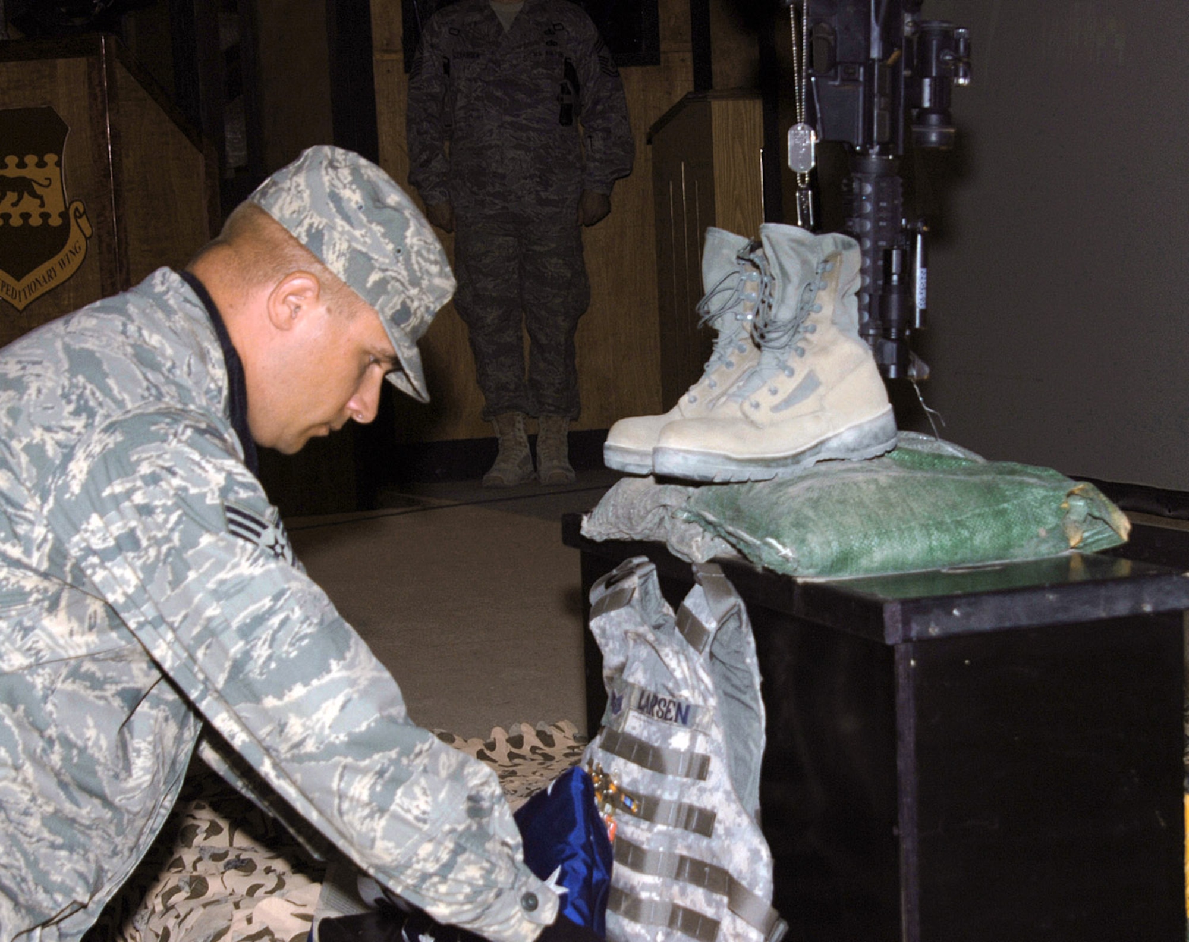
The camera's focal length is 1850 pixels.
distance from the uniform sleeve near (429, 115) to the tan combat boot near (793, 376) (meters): 3.0
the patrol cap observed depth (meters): 1.9
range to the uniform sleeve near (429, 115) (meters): 5.0
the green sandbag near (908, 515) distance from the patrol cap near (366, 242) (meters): 0.6
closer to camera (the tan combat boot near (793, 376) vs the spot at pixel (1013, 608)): spot at pixel (1013, 608)
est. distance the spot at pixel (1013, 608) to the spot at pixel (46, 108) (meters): 2.7
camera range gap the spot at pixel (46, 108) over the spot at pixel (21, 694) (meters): 2.1
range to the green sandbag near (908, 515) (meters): 2.0
